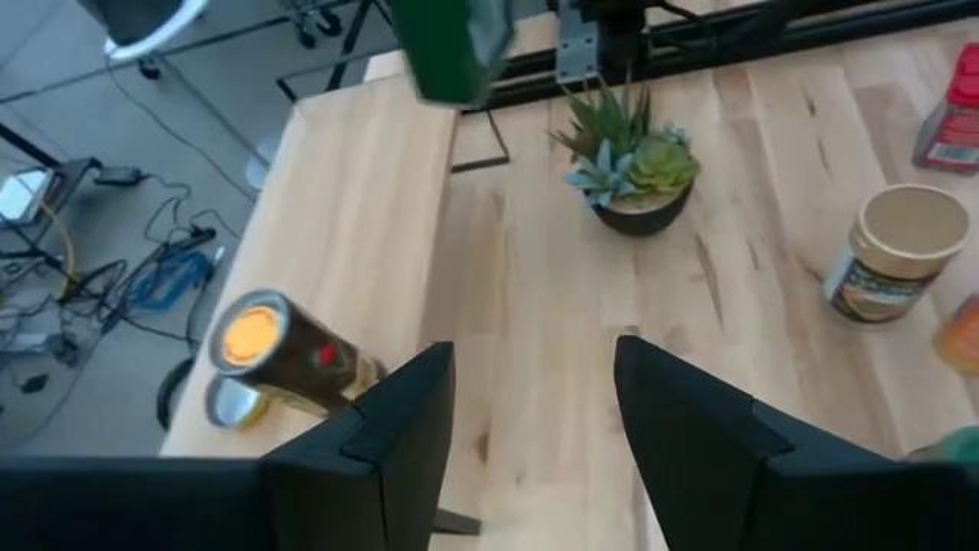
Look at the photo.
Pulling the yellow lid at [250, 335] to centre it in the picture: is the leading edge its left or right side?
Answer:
right
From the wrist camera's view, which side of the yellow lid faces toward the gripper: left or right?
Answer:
right
